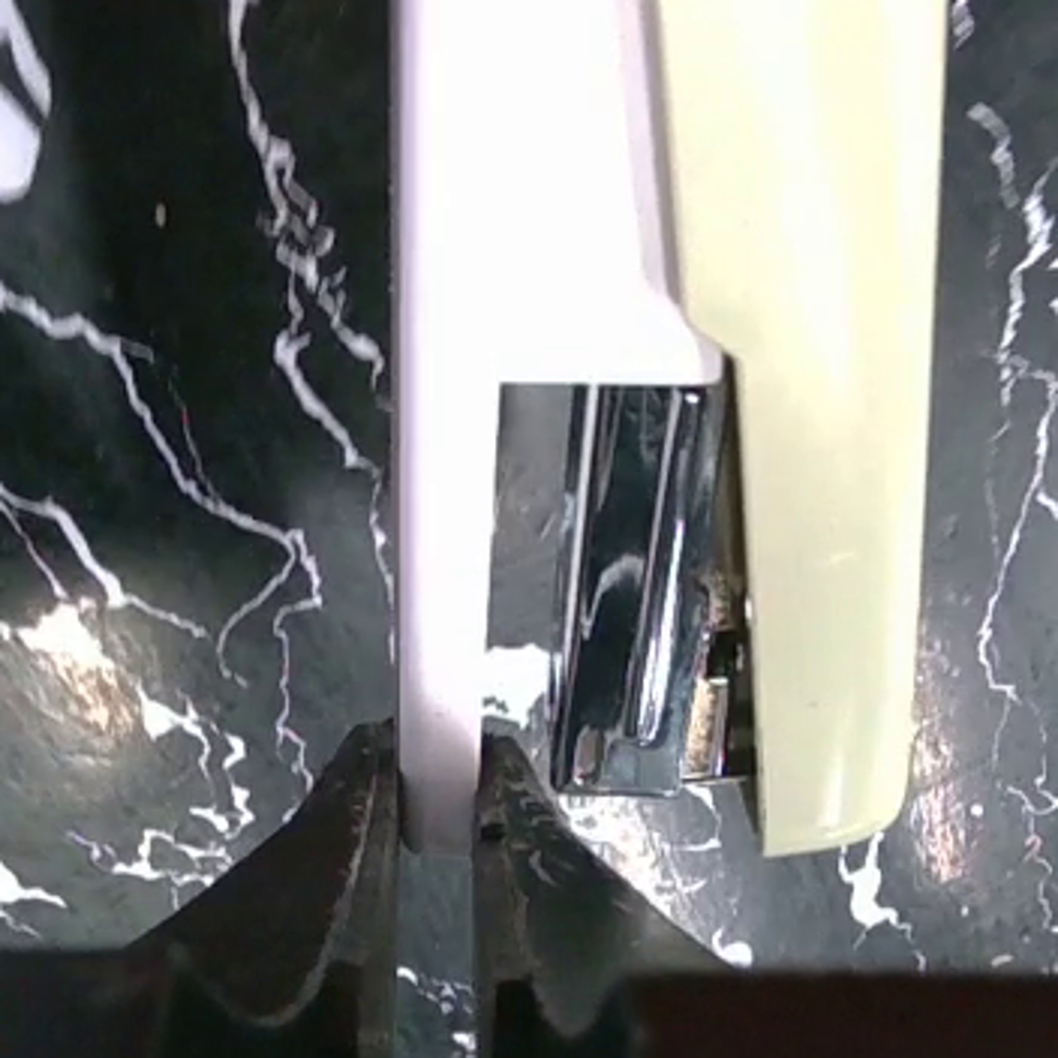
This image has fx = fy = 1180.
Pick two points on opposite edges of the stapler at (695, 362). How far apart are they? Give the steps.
True size: about 4.3 cm
Opposite edges: (398, 362), (930, 362)
Apparent size = 930 - 398 = 532 px
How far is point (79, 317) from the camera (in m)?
0.15
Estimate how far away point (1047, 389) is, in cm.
21.5
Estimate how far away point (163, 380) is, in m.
0.16
